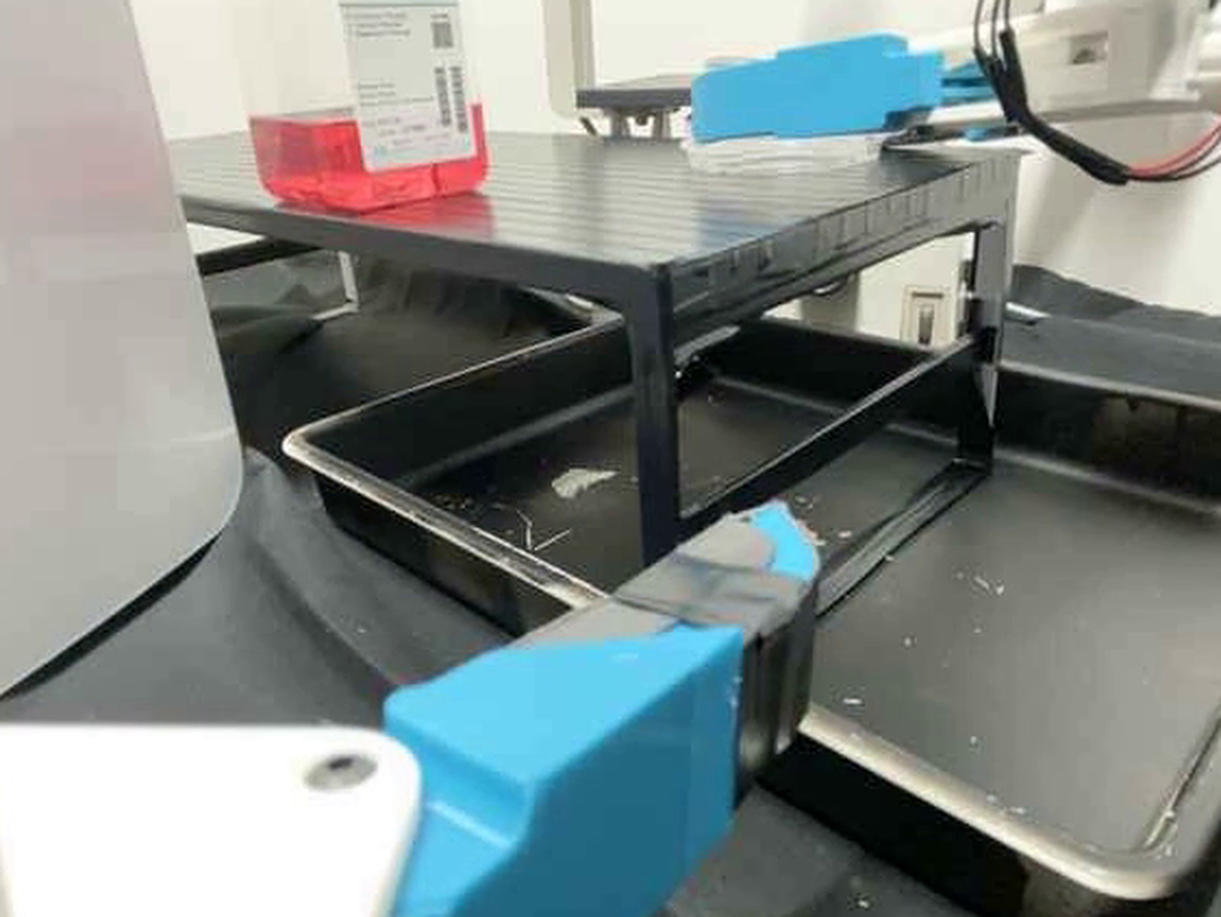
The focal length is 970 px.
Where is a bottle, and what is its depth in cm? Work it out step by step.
Location: (366, 118)
Opposite edges: (241, 64), (461, 33)
Span in the image = √((461 - 241)² + (64 - 33)²) = 222 px
Physical span ≈ 8.4 cm
Distance from the camera = focal length · physical span / span in the image = 970 · 8.4 / 222 = 36.7 cm
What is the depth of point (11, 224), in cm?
33.2
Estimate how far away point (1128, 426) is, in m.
0.44
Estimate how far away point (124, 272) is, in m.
0.38
